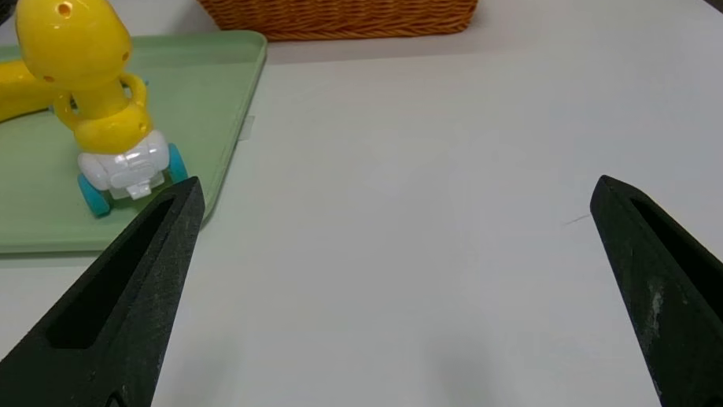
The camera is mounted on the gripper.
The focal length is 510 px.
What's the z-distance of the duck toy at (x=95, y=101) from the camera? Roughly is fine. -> Roughly 26 centimetres.
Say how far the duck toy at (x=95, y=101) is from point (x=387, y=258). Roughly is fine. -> Around 17 centimetres.
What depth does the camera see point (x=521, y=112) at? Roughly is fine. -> The depth is 35 centimetres.
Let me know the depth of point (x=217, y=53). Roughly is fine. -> 45 centimetres, roughly.
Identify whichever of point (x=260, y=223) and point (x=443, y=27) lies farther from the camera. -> Point (x=443, y=27) is the more distant one.
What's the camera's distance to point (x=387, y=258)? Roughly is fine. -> That's 26 centimetres.
